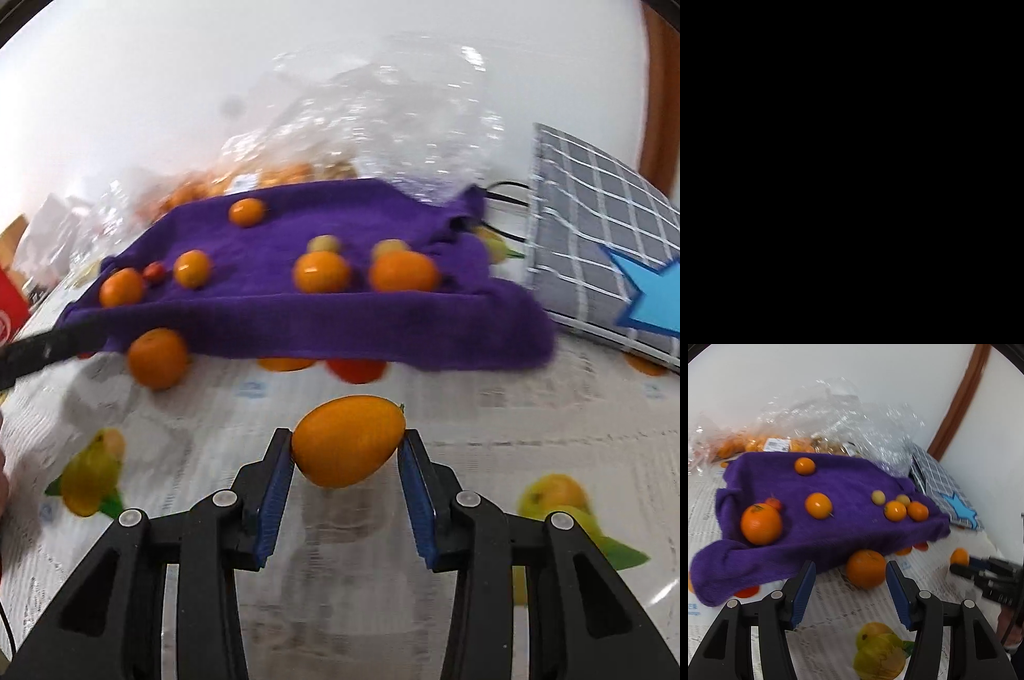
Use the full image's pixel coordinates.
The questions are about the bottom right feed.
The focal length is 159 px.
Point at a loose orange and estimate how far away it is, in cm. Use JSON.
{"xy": [865, 568], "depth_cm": 13.9}
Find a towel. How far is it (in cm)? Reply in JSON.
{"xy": [848, 525], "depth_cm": 20.8}
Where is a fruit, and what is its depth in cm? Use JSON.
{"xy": [959, 556], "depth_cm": 18.2}
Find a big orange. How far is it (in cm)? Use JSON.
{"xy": [761, 523], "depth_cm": 12.8}
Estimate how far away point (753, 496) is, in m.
0.19
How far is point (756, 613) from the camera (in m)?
0.06
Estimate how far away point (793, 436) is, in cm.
31.5
